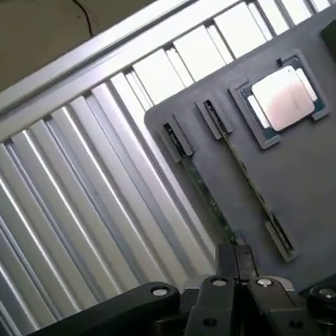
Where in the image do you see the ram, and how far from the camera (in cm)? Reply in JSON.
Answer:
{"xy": [202, 189], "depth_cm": 28.5}

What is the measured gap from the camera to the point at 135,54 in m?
0.308

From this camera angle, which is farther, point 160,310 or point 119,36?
point 119,36

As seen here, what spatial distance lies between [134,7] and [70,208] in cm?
98.5

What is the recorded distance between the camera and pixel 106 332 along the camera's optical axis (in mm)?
91

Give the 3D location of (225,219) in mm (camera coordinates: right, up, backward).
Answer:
(48, -43, -302)

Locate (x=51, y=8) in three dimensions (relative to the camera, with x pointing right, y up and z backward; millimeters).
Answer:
(-376, 515, -1184)

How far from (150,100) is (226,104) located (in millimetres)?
65

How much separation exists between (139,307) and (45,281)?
262mm

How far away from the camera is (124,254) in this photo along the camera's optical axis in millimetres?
323

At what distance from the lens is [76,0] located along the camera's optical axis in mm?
1168

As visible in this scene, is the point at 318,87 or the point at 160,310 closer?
the point at 160,310

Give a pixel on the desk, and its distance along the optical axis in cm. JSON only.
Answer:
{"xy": [66, 204], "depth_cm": 32.5}

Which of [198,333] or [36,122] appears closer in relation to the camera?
[198,333]

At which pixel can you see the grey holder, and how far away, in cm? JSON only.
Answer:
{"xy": [315, 176], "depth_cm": 29.1}

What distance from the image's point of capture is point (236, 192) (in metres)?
0.300

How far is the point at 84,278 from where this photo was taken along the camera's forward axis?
1.075 ft

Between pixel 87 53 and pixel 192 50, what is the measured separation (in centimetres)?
9.0

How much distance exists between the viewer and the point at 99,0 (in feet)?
3.797

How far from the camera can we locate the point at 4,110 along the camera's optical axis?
32.4cm
